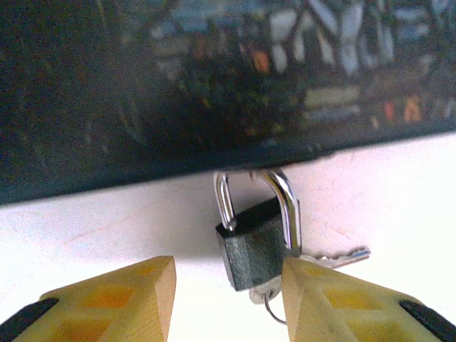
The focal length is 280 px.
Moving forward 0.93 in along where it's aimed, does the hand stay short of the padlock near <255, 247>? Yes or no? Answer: no
